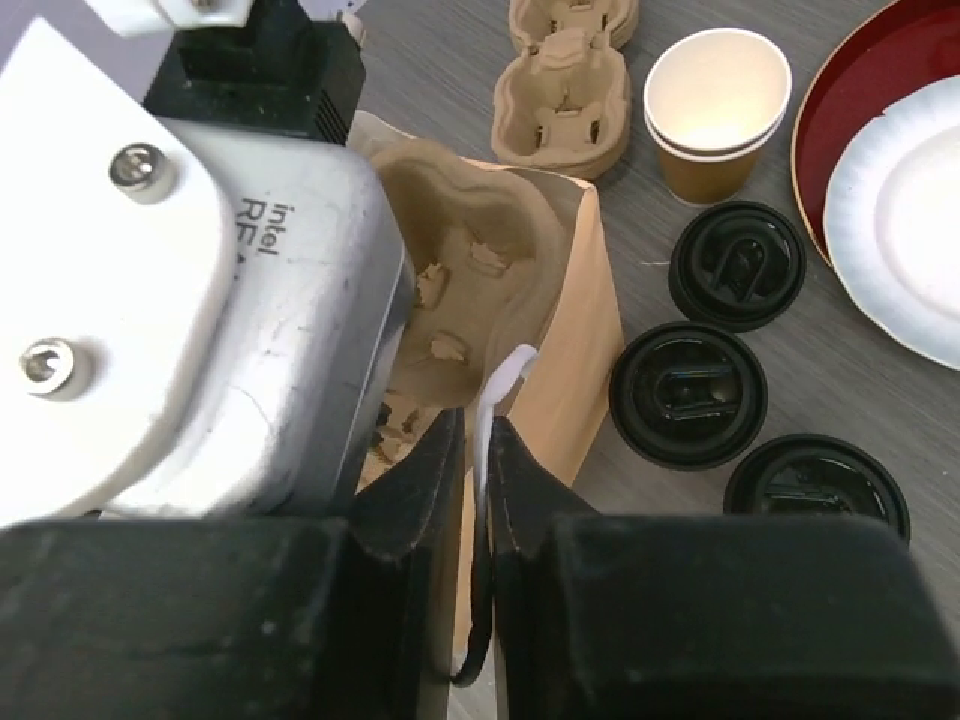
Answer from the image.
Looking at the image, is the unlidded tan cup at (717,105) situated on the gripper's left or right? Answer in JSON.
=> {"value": "right"}
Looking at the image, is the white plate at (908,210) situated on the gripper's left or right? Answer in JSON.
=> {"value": "right"}
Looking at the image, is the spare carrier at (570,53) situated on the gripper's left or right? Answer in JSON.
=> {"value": "right"}
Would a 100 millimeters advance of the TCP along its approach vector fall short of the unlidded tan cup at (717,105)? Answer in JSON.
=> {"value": true}
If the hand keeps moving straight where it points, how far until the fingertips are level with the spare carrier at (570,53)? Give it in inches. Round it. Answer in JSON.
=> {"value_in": 15}
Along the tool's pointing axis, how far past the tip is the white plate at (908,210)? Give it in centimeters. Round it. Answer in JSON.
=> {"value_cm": 25}
